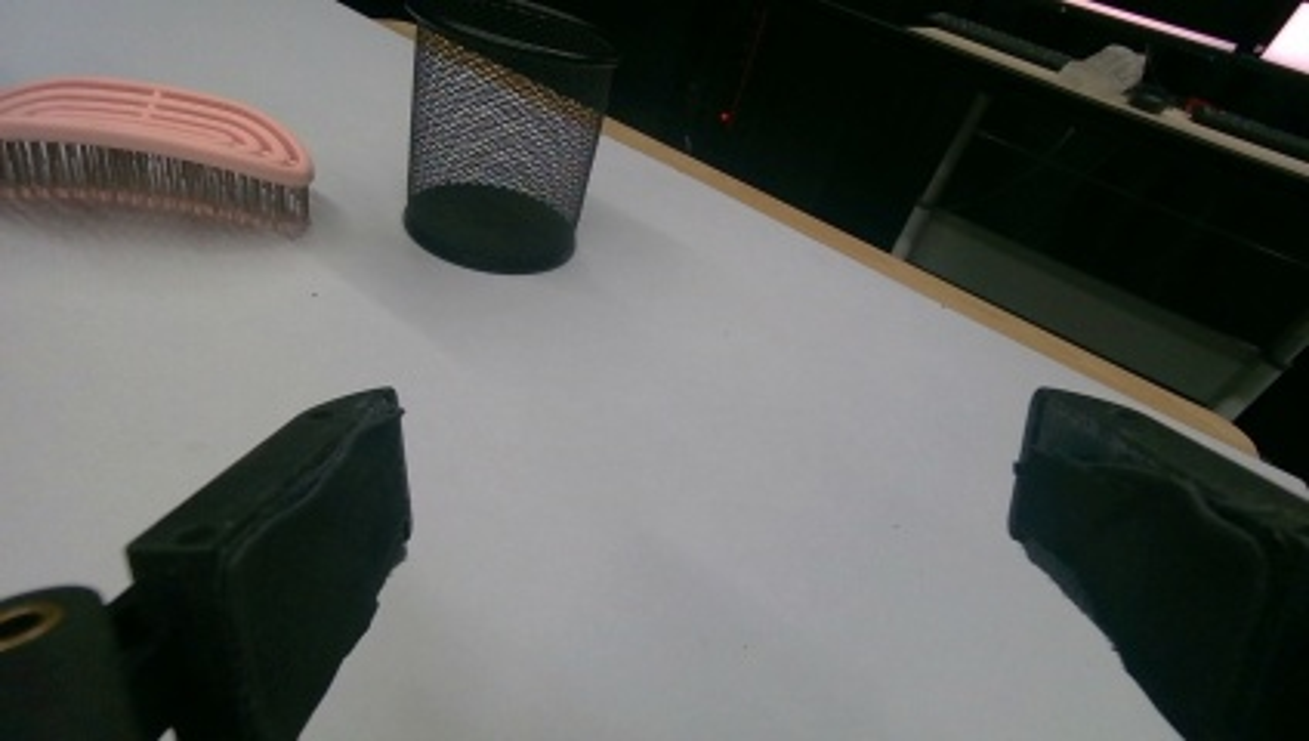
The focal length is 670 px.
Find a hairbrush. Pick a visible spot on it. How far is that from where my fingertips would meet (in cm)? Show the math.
Where the fingertips would meet: pixel (706, 409), depth ~ 11.2 cm
Hairbrush: pixel (152, 140), depth ~ 25.3 cm
Ahead = object depth - fingertip depth = 25.3 - 11.2 = 14.1 cm
Right of the fingertips ~ -19.9 cm
Down from the fingertips ~ -9.4 cm
Distance = sqrt(ahead**2 + right**2 + down**2) = sqrt(14.1**2 + (-19.9)**2 + (-9.4)**2) = 26.1 cm
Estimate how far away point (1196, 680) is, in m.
0.064
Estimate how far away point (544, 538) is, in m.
0.194
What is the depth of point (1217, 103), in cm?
127.5
